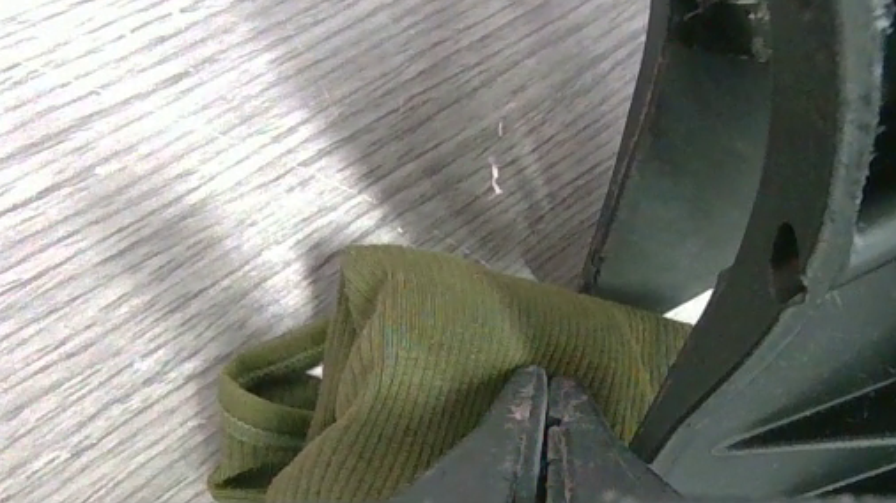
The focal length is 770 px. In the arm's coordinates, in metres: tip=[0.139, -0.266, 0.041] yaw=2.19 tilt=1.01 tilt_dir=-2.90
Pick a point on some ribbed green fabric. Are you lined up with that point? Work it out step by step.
Ribbed green fabric: at (438, 325)
Where the gripper would land if it went straight down: (542, 390)
Offset right in the image: about -0.024 m
Offset up in the image: about 0.013 m
Image right, in the arm's axes = (cos(yaw), sin(yaw)) = (cos(2.19), sin(2.19)) = (-0.580, 0.814)
Image up, in the arm's axes = (-sin(yaw), cos(yaw)) = (-0.814, -0.580)
Move = offset right * image right + offset up * image up = -0.024 * (-0.580, 0.814) + 0.013 * (-0.814, -0.580) = (0.003, -0.027) m
Goal = tip + move = (0.139, -0.266) + (0.003, -0.027) = (0.142, -0.293) m
Length of the move = sqrt(0.003^2 + (-0.027)^2) = 0.027 m
Lined up (within 0.02 m)? 0.027 >= 0.02, so no
